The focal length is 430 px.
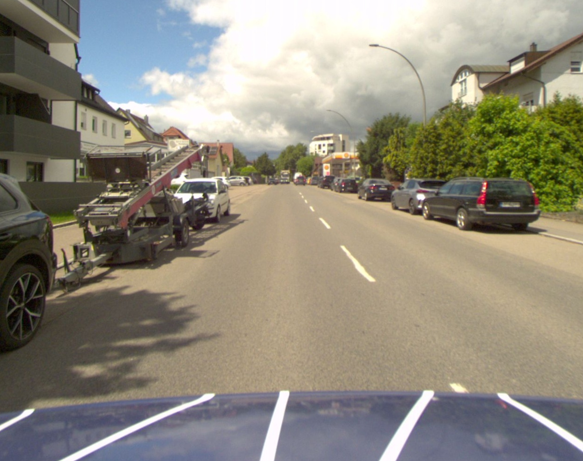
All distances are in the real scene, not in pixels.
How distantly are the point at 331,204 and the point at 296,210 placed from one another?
4.50m

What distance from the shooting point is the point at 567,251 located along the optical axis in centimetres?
948

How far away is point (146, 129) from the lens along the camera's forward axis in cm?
6876

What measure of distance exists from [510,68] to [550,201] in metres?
29.9

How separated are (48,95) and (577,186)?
21.7m

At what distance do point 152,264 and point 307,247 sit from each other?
11.7 ft

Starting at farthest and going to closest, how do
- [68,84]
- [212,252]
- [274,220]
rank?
[68,84] > [274,220] > [212,252]

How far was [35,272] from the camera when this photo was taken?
4278 mm

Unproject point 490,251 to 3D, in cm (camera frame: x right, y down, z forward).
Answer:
(432, 42, 945)

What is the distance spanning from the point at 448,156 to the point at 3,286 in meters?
25.0

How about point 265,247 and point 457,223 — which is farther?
point 457,223

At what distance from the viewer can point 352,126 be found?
2056 inches

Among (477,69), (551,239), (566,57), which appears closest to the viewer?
(551,239)

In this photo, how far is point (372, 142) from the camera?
3823 cm

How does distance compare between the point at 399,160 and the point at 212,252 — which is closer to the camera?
the point at 212,252

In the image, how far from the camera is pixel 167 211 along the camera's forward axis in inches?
370

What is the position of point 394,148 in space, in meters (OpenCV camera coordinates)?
(8.91, -7.18, 36.20)

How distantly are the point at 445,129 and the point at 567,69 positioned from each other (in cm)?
1508

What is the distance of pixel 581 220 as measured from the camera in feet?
45.0

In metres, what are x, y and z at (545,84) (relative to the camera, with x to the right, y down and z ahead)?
(20.05, -11.53, 32.68)

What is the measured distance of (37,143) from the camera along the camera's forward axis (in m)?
16.2

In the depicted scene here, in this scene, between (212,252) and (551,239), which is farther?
(551,239)

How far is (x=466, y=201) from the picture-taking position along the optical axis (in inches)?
453
